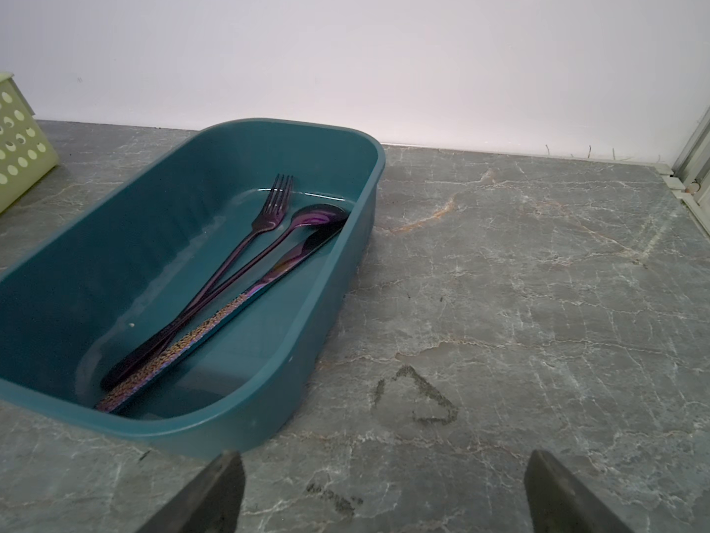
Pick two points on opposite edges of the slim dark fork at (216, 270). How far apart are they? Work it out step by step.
Real size ≈ 19.3 cm
Opposite edges: (125, 378), (293, 182)
Size in the image = √((293 − 125)² + (378 − 182)²) = 258 px
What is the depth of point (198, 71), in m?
0.425
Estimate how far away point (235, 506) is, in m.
0.092
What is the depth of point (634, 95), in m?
0.365
